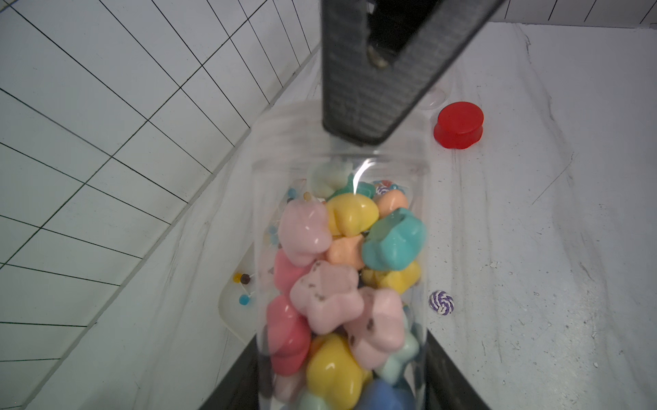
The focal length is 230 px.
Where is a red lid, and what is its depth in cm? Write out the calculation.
Location: (457, 131)
Endpoints: (457, 148), (460, 101)
Size in the image = √((460 - 457)² + (148 - 101)²) = 47 px
True size ≈ 7.0 cm
Depth = focal length · true size / size in the image = 230 · 7.0 / 47 = 34.3 cm
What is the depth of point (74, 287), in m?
0.390
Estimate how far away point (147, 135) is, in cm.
39.9
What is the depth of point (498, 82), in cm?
39.9
